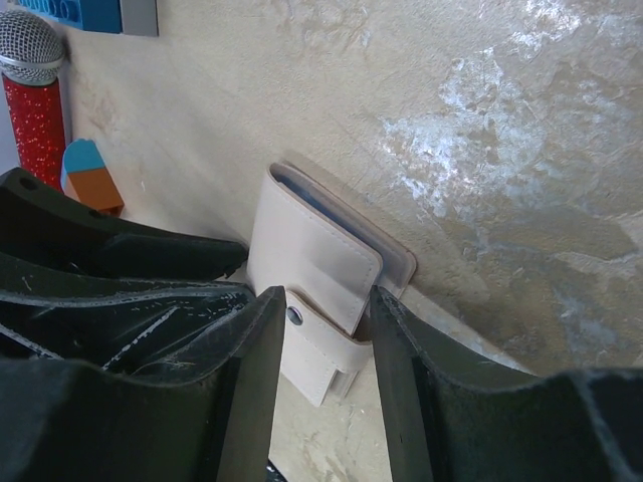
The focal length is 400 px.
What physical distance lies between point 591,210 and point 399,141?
0.211 feet

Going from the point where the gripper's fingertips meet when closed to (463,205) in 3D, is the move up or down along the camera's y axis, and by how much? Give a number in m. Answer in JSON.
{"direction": "up", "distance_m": 0.032}

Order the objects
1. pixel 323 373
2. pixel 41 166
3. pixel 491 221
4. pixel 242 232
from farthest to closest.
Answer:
pixel 41 166 → pixel 242 232 → pixel 323 373 → pixel 491 221

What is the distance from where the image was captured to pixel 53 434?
3.2 cm

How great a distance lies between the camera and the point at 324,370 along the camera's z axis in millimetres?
186

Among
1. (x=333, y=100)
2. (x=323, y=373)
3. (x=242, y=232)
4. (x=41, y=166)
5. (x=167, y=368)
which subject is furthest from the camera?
(x=41, y=166)

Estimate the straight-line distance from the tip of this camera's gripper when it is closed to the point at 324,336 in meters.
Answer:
0.031

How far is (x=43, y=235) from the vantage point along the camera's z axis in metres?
0.189

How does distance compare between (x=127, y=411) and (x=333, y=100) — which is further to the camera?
(x=333, y=100)

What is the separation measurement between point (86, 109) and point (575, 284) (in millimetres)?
381

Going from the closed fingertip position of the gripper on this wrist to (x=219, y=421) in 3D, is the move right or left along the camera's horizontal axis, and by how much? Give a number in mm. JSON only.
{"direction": "left", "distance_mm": 17}

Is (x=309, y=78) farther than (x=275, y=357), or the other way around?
(x=309, y=78)

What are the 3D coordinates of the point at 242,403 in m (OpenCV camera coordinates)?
(-0.018, 0.033, 0.082)

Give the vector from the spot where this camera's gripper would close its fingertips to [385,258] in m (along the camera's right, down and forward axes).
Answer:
(0.024, -0.013, 0.008)

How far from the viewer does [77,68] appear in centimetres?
32.3

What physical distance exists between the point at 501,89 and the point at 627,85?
3.0cm

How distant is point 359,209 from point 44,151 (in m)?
0.352

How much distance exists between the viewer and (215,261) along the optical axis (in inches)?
8.73

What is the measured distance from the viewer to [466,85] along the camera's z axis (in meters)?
0.120

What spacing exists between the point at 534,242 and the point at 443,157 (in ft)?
0.130

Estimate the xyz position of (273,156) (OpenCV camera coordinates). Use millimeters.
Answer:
(-27, -44, 190)

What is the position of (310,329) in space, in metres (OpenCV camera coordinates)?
(-0.008, 0.037, 0.176)

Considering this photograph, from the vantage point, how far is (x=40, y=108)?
33.8 cm

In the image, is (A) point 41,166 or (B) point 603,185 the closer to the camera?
(B) point 603,185

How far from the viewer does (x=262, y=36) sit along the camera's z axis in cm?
17.2

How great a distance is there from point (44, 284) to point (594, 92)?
0.201m

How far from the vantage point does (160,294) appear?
0.181 metres
